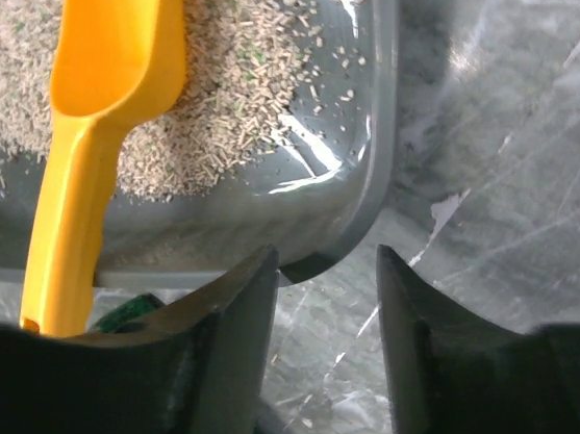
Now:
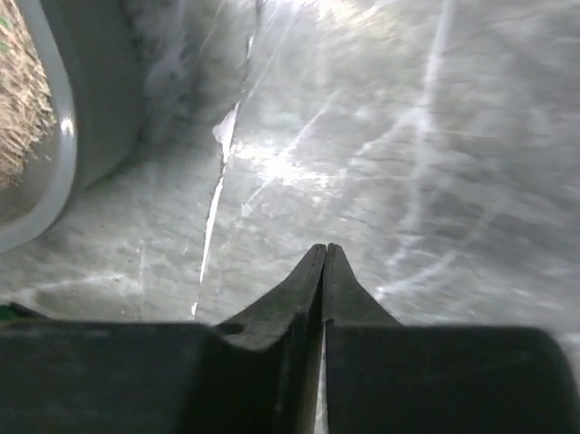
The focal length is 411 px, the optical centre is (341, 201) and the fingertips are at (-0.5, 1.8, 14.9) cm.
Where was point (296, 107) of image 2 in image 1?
[531, 212]
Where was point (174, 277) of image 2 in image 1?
[330, 323]
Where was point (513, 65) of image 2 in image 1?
out of view
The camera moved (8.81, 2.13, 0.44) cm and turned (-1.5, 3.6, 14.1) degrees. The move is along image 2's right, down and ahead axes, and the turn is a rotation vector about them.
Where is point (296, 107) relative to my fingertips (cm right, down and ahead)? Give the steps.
Same point in image 1: (531, 212)
Lens distortion: small
Corrected for the turn = (531, 212) rotated by (1.5, -3.6, -14.1) degrees = (497, 159)
Disparity in x = 497 − 296 = 201 px
Pixels from centre = 497 − 341 = 156 px
Depth = (focal length × move right − pixels from centre × move ahead) ÷ disparity = (411 × 8.81 − 156 × 0.44) ÷ 201 = (3620.91 − 68.64) ÷ 201 = 3552.27 ÷ 201 = 17.7 cm
Right of the camera = (x − centre x) × depth ÷ focal length = (296 − 341) × 17.7 ÷ 411 = -1.9 cm
Down from the camera = (y − centre y) × depth ÷ focal length = (107 − 201) × 17.7 ÷ 411 = -4.0 cm
Offset = (right, down, depth) − fingertips = (-1.9, -4.0, 17.7) − (-0.5, 1.8, 14.9) = (-1.4, -5.8, 2.8) cm
Is that point where the fingertips would close? no
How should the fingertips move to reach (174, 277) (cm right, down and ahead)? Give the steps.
Same point in image 1: (330, 323)
Lens distortion: small
Corrected for the turn = (330, 323) rotated by (1.5, -3.6, -14.1) degrees = (333, 314)
Disparity in x = 333 − 174 = 159 px
Pixels from centre = 333 − 341 = -8 px
Depth = (focal length × move right − pixels from centre × move ahead) ÷ disparity = (411 × 8.81 − (-8) × 0.44) ÷ 159 = (3620.91 − (-3.52)) ÷ 159 = 3624.43 ÷ 159 = 22.8 cm
Right of the camera = (x − centre x) × depth ÷ focal length = (174 − 341) × 22.8 ÷ 411 = -9.3 cm
Down from the camera = (y − centre y) × depth ÷ focal length = (277 − 201) × 22.8 ÷ 411 = 4.2 cm
Offset = (right, down, depth) − fingertips = (-9.3, 4.2, 22.8) − (-0.5, 1.8, 14.9) = (-8.8, 2.4, 7.9) cm
Is that point where the fingertips would close? no
